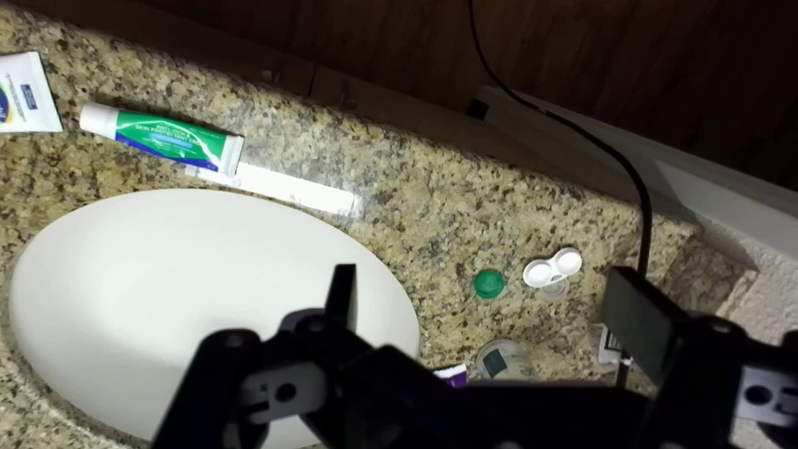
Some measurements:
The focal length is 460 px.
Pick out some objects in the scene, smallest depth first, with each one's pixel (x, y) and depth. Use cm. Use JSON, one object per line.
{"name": "white plastic tube", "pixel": [27, 103], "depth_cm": 35.6}
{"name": "green ointment tube", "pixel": [163, 137], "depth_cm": 36.0}
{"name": "white oval sink", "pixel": [112, 301], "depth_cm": 44.6}
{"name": "white contact lens case", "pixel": [567, 262], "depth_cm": 46.7}
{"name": "green round cap", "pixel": [488, 284], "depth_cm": 47.4}
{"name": "clear bottle", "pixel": [500, 359], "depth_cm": 48.8}

